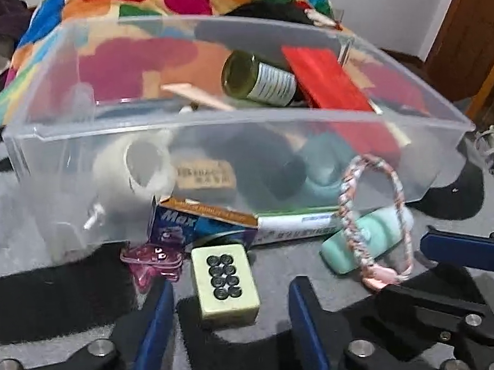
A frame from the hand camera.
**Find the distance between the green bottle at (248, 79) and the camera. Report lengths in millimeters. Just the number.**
230

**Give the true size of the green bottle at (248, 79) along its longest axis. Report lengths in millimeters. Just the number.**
61

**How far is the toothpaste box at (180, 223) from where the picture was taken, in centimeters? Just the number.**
14.4

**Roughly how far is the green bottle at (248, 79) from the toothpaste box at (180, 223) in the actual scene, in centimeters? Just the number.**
13.6

